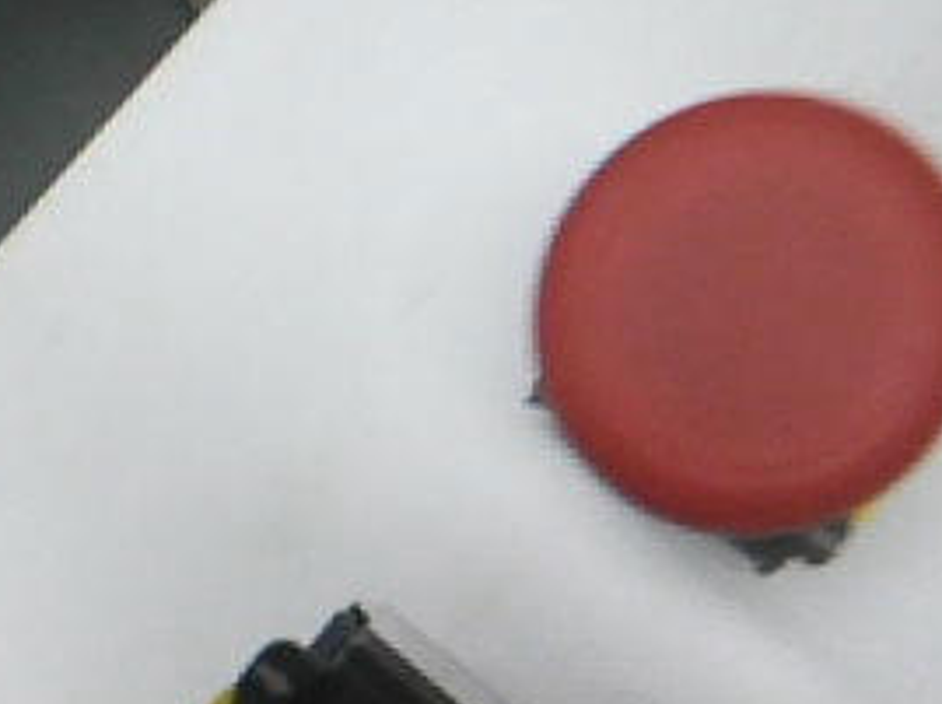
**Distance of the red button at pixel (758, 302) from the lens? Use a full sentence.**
The red button at pixel (758, 302) appears at a camera distance of 14.8 centimeters.

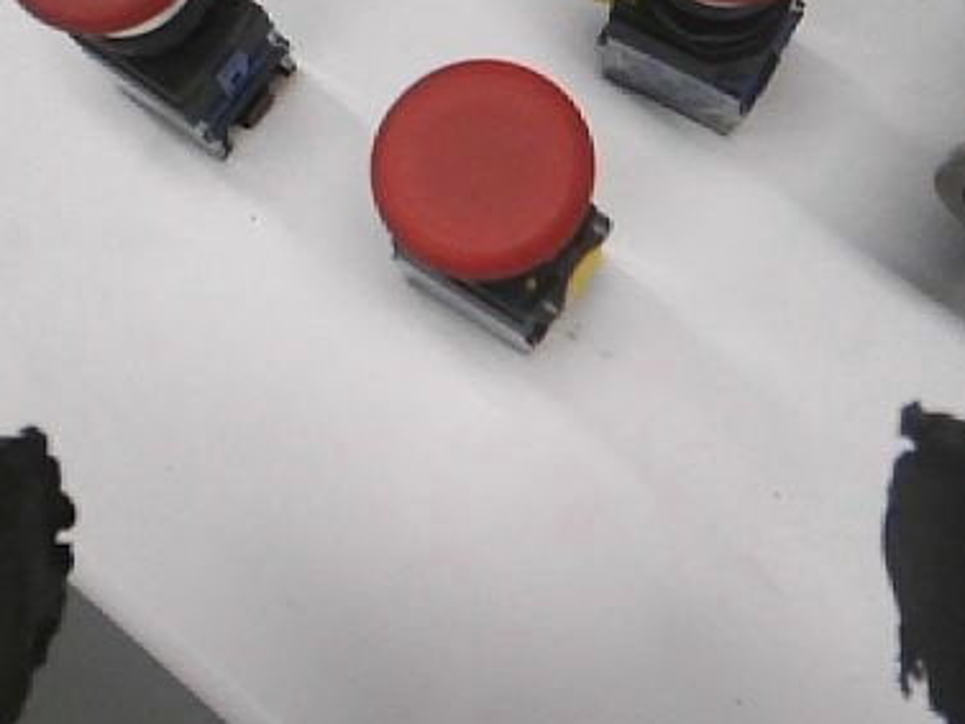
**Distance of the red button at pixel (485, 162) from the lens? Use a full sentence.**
The red button at pixel (485, 162) appears at a camera distance of 21.2 centimeters.

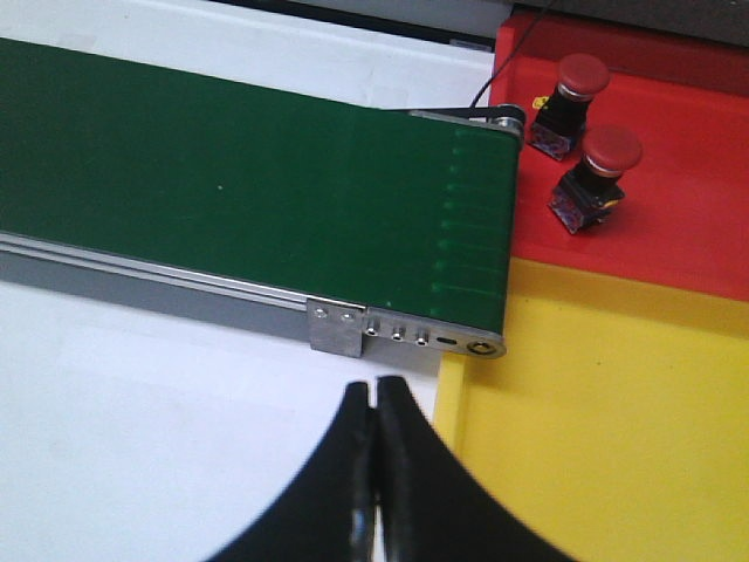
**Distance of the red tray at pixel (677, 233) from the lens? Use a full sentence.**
The red tray at pixel (677, 233) appears at a camera distance of 43.9 centimeters.

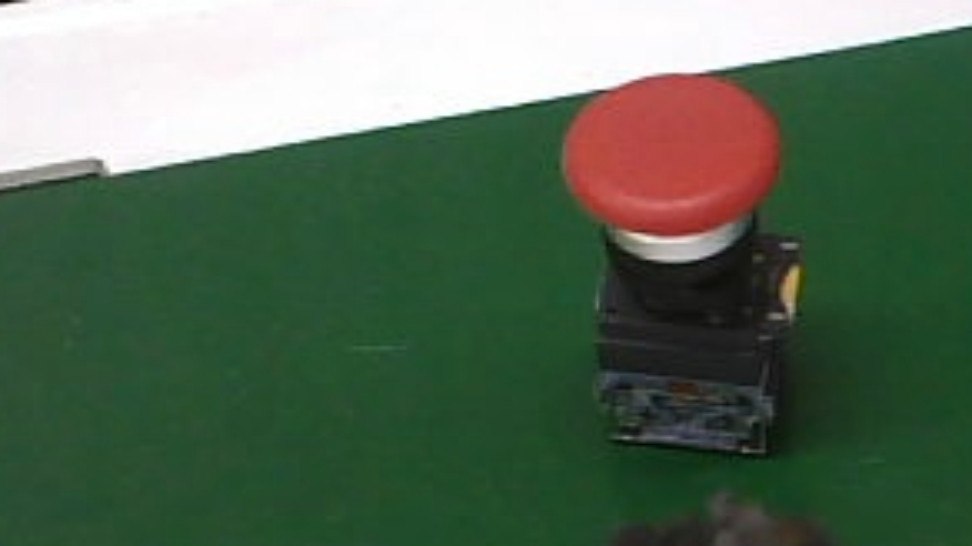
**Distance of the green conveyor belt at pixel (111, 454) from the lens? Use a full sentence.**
The green conveyor belt at pixel (111, 454) appears at a camera distance of 34.3 centimeters.

